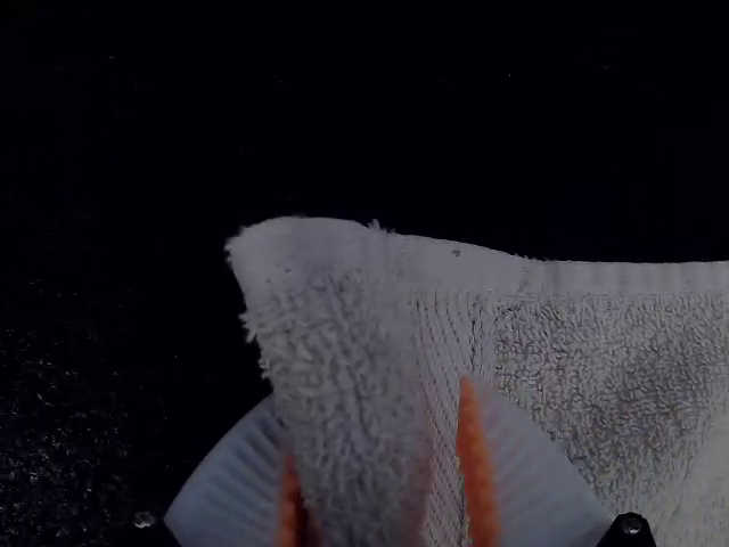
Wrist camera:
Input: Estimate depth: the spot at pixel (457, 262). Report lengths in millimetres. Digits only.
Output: 130
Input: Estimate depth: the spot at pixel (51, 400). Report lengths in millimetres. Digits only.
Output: 103
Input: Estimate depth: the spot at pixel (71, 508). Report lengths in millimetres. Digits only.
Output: 100
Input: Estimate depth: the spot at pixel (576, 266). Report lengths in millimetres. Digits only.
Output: 137
